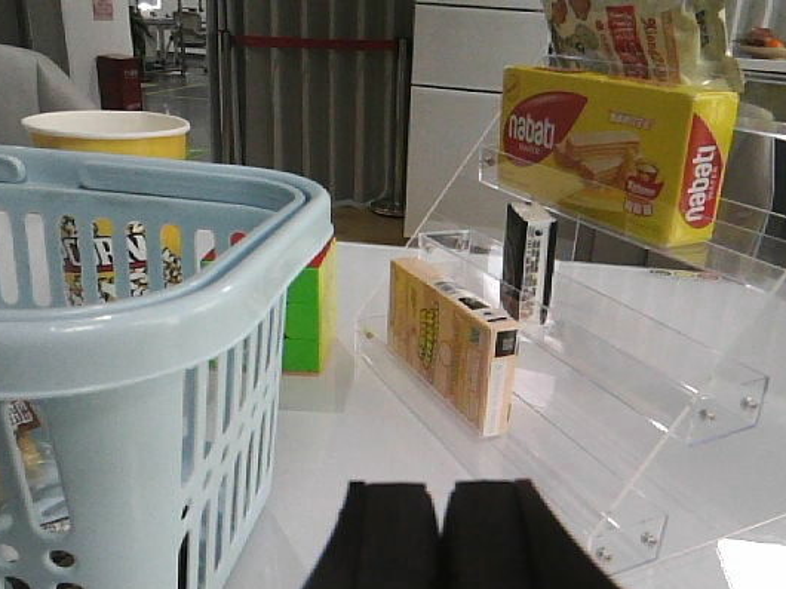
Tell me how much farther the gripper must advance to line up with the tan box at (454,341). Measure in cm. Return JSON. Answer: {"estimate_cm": 37.7}
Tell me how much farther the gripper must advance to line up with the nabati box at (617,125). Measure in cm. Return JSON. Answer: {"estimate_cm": 38.6}
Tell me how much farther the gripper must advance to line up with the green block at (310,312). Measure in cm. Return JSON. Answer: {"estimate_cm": 42.7}
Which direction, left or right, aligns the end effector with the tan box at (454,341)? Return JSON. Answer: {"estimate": "right"}
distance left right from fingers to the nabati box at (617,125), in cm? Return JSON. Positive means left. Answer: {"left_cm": -11.5}
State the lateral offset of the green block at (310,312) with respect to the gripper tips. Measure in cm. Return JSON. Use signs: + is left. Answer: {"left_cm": 9.5}
